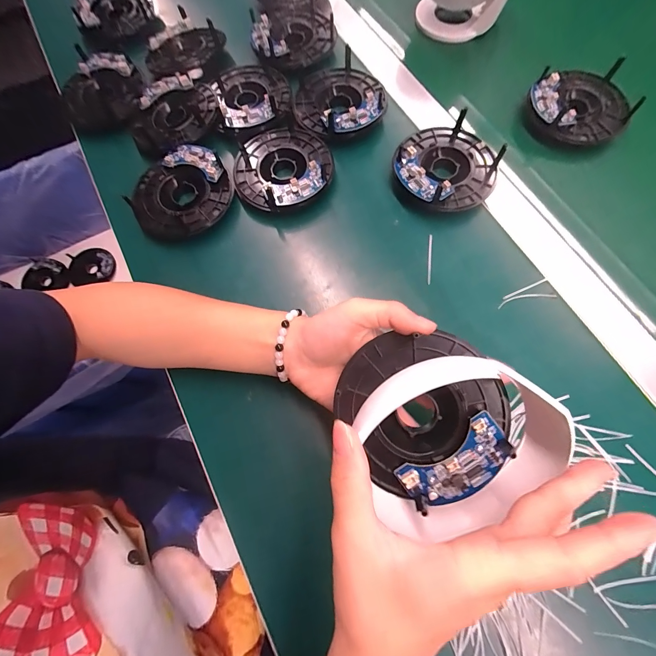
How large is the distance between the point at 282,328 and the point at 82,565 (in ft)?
0.630

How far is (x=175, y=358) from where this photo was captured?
0.264 meters

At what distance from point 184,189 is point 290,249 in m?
0.131

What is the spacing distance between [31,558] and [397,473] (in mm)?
207

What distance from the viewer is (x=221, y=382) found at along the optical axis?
0.912 feet

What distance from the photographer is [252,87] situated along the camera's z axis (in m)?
0.375

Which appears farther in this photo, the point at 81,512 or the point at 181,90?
the point at 181,90

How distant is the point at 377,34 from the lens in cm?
46.3

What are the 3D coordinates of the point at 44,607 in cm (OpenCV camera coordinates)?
(-15.0, 14.8, 17.0)

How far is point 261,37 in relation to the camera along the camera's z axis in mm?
388

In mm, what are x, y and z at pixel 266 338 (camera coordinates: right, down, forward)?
(-45, 8, 234)

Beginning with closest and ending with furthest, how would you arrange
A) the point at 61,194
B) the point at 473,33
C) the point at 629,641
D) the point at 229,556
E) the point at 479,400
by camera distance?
the point at 479,400
the point at 629,641
the point at 229,556
the point at 473,33
the point at 61,194

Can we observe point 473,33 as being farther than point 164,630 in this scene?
Yes

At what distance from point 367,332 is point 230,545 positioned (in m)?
0.269

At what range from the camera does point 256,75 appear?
37.5 cm

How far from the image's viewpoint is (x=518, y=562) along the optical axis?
124 millimetres

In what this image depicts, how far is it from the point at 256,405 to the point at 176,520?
0.140 metres

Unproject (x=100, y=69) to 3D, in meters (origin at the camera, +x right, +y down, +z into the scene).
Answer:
(-0.268, -0.304, 0.380)

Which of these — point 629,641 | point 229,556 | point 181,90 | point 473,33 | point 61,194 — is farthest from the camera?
point 61,194

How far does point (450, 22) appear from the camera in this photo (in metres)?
0.421

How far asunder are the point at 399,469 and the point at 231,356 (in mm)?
142

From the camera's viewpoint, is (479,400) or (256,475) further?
(256,475)

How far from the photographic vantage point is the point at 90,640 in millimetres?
180
